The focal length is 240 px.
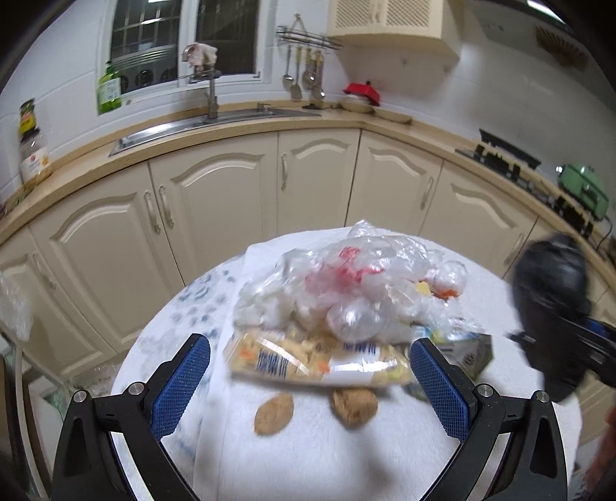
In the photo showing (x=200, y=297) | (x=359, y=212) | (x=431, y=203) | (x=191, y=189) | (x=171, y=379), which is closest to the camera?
(x=171, y=379)

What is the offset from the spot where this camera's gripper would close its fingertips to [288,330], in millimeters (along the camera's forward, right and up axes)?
(71, -18, -17)

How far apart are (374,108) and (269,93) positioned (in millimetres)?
627

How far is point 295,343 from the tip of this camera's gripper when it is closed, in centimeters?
6.7

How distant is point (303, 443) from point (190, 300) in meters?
0.193

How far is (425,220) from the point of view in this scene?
0.879m

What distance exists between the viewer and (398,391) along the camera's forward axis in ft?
0.651

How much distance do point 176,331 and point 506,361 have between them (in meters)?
0.388

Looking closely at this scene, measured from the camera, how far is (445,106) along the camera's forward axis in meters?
0.991

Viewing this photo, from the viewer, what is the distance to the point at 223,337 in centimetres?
22.7

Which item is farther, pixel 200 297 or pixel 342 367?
pixel 200 297

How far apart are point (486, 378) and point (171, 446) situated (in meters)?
0.322

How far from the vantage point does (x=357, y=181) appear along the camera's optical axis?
3.536 ft

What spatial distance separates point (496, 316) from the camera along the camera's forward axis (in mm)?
263

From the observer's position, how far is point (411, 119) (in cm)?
118.3

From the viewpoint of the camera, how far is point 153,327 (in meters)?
0.223

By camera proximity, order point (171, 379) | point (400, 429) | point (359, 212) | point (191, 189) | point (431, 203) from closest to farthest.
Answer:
point (171, 379)
point (400, 429)
point (191, 189)
point (431, 203)
point (359, 212)

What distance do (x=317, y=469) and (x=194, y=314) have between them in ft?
0.648

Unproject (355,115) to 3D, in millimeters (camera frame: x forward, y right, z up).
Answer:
(1114, 246, 838)

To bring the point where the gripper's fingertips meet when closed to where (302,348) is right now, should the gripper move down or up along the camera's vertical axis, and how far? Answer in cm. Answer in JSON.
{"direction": "down", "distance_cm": 2.8}

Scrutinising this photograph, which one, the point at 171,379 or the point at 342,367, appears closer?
the point at 171,379

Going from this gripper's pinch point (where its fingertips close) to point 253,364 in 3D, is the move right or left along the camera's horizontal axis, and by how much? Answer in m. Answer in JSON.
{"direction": "left", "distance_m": 0.045}

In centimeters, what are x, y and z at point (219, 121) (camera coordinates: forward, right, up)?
(76.5, -35.0, 56.8)

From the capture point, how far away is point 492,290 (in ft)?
0.997

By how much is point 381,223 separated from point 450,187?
0.391 metres

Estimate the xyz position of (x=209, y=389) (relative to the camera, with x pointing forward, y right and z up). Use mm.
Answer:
(186, -90, -107)
